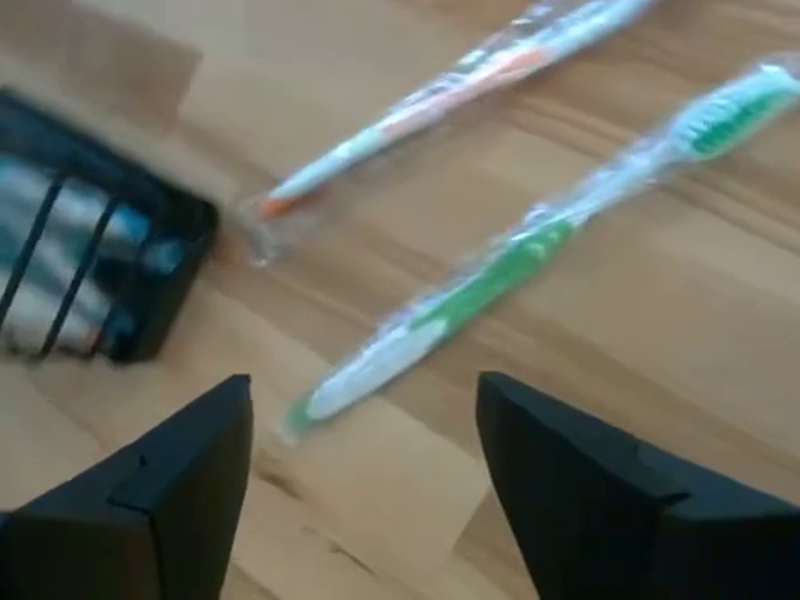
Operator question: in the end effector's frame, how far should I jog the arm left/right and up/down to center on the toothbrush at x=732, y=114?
The gripper should go 10.4 cm right and 5.2 cm up.
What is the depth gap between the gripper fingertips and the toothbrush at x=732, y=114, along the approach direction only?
The toothbrush at x=732, y=114: 6.3 cm.
